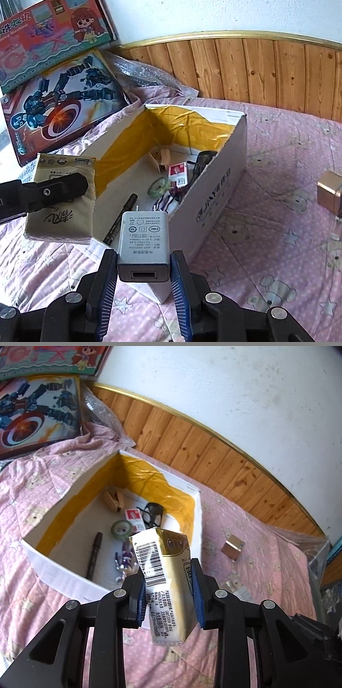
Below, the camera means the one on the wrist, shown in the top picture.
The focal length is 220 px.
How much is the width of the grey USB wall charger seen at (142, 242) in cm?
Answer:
2.9
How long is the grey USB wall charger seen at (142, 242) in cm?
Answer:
4.3
